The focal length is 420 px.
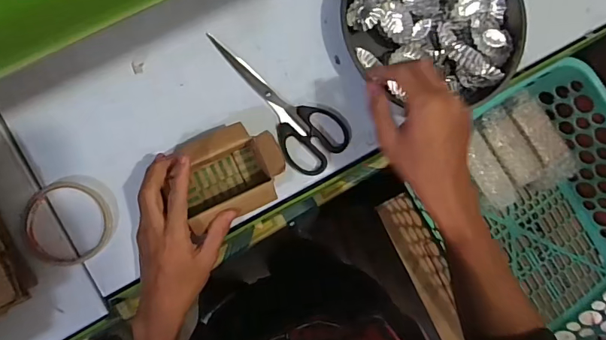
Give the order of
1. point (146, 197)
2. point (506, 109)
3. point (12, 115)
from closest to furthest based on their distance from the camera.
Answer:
point (146, 197)
point (12, 115)
point (506, 109)

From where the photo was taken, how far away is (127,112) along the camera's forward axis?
45.5 cm

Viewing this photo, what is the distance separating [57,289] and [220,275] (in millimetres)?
1065

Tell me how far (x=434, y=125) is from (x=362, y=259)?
57.4 centimetres

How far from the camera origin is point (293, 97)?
483 mm

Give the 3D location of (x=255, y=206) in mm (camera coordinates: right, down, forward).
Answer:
(-50, 38, 427)

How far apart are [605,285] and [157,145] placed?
31.65 inches

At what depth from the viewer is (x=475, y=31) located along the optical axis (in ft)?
1.64

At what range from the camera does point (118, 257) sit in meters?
0.44

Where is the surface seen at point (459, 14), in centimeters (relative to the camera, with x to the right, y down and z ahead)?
(17.8, -17.7, 49.7)

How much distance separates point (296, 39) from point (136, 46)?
0.18m

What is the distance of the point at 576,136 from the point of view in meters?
0.71

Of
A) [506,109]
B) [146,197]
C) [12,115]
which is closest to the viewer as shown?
[146,197]

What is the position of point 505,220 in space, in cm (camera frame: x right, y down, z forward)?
(35.7, 9.0, 74.5)

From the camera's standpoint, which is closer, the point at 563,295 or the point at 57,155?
the point at 57,155

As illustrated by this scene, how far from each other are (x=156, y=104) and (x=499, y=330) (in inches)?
16.92

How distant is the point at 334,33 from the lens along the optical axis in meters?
0.50

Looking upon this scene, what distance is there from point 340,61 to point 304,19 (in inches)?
2.51

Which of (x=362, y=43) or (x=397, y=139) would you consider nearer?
(x=397, y=139)

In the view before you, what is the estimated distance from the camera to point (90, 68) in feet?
1.48

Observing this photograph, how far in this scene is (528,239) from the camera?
2.456 ft

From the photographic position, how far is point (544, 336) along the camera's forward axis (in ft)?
1.33

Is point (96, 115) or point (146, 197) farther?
point (96, 115)
